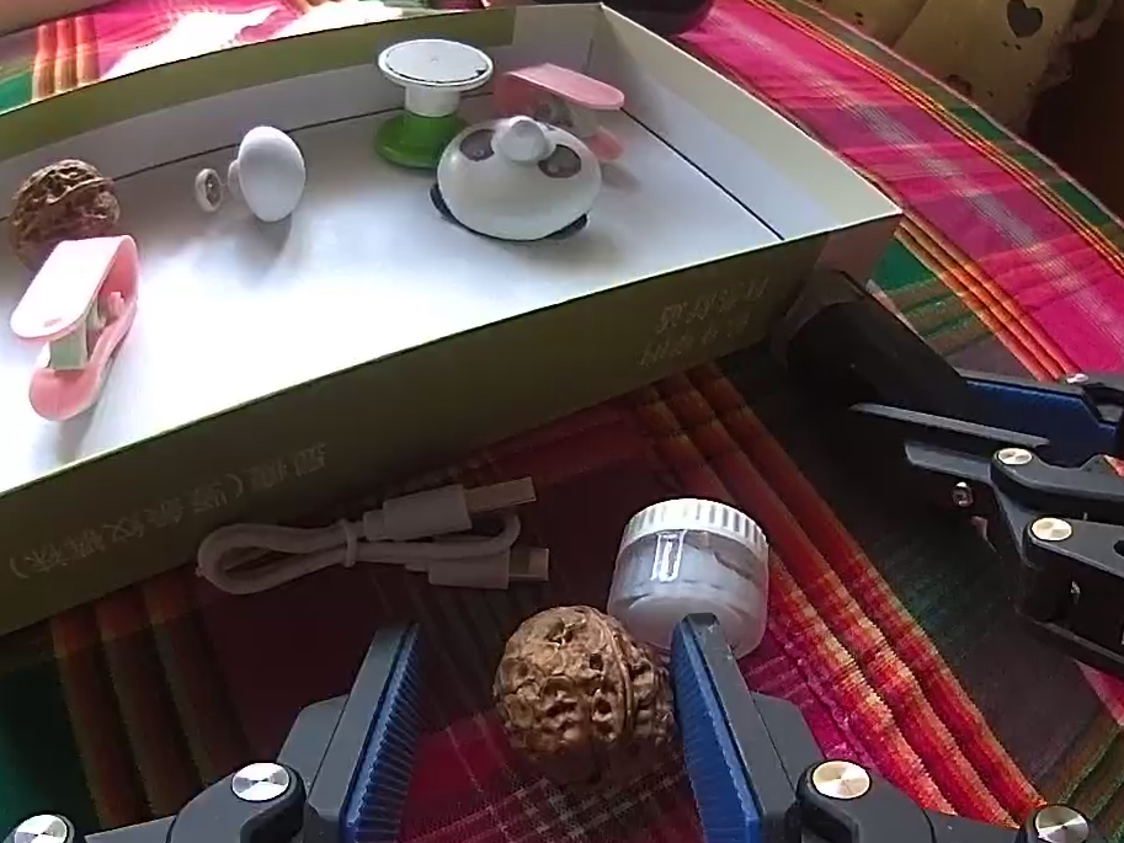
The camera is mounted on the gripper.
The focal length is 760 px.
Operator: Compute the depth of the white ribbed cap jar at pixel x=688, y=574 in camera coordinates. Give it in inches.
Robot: Around 4.7 inches
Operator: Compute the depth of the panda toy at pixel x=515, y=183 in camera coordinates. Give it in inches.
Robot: Around 7.7 inches
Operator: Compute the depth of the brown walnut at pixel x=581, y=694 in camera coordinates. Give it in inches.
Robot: Around 4.1 inches
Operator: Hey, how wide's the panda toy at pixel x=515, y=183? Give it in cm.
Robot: Around 4.4 centimeters
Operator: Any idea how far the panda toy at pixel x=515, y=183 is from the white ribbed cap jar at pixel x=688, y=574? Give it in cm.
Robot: Around 12.2 centimeters
